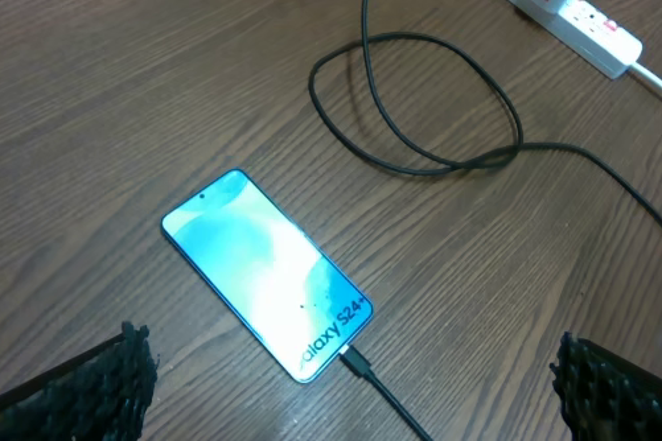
Check whether the phone measures more than 4 centimeters from side to side. Return JSON.
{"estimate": true}
From end to end, how long is the phone? (in centimetres) Return JSON.
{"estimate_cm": 15.6}
Pick the nearer of the white socket strip and the phone. Return JSON.
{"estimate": "phone"}
